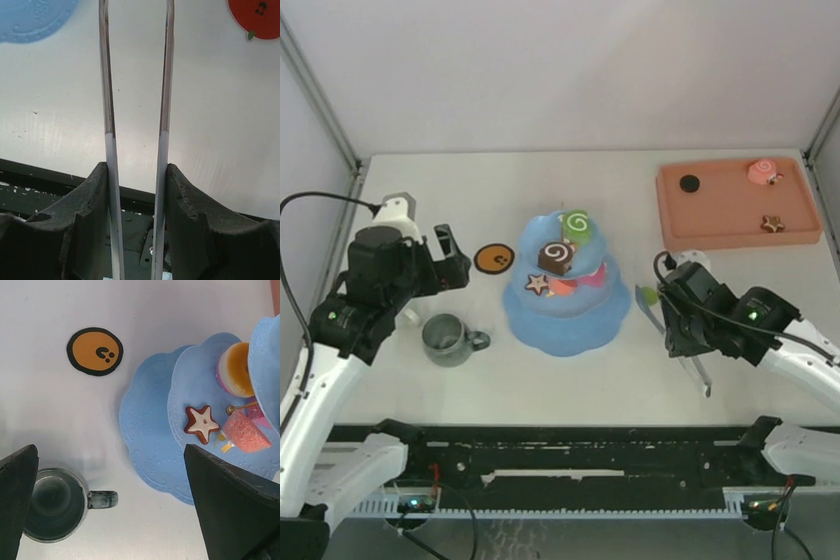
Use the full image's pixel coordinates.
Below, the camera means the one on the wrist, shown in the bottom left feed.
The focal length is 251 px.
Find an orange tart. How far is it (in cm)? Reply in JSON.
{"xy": [236, 368], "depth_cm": 30.2}
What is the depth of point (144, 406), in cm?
40.5
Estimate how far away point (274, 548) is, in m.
0.068
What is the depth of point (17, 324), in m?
0.378
